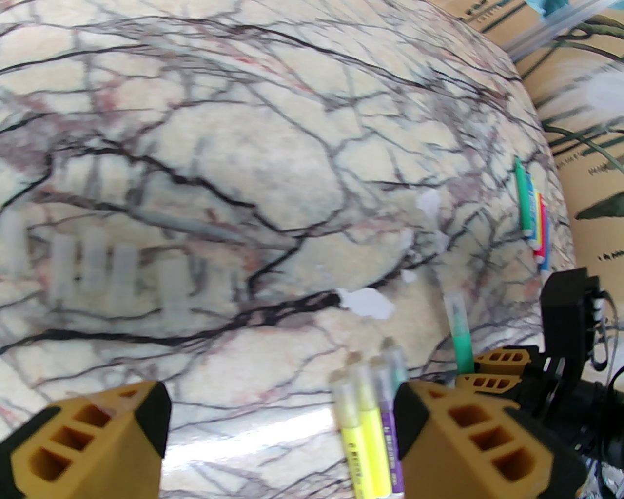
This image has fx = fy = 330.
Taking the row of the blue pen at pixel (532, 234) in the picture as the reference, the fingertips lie below it.
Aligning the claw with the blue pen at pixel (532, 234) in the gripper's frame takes 0.352 m right and 0.066 m down.
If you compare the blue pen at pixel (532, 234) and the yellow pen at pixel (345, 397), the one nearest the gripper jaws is the yellow pen.
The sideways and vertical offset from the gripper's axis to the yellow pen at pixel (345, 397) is 0.049 m right and 0.101 m down.
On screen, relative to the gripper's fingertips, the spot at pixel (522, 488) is lower.
